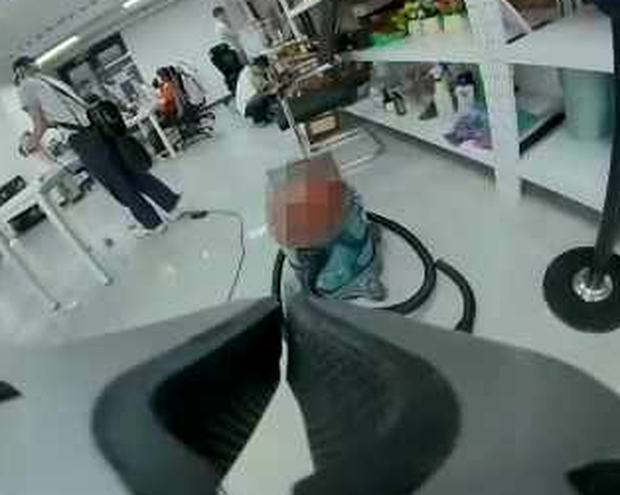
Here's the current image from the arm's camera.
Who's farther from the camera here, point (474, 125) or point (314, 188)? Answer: The farther one is point (474, 125).
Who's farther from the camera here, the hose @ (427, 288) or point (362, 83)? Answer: The farther one is point (362, 83).
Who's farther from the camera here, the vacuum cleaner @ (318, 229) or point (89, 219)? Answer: The farther one is point (89, 219).
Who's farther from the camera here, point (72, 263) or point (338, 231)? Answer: The farther one is point (72, 263).
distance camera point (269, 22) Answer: It's roughly 4.055 metres from the lens.
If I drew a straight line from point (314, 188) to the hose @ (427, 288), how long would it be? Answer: I get 0.471 metres.
